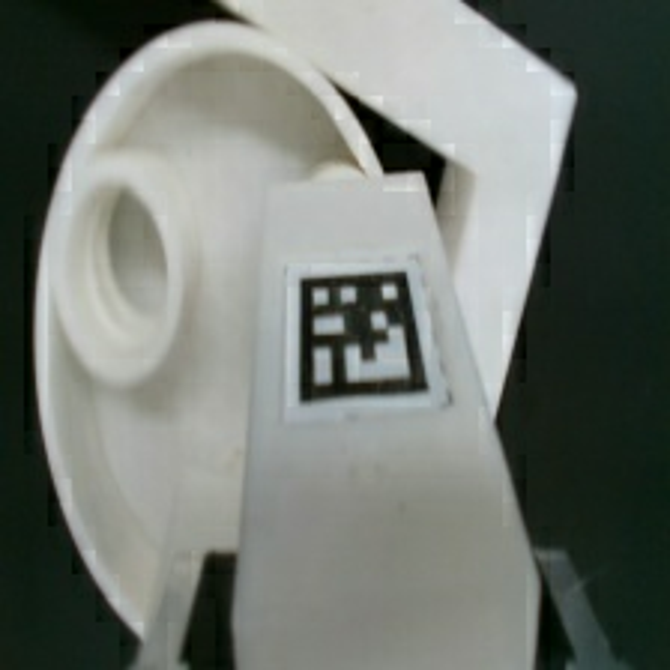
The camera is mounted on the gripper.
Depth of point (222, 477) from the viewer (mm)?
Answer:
about 133 mm
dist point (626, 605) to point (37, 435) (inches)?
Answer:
about 8.4 in
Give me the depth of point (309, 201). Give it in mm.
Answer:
about 106 mm
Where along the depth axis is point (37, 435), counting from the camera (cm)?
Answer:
about 15.7 cm
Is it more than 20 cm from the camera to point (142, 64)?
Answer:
nope
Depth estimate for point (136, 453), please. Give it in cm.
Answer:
about 15.2 cm
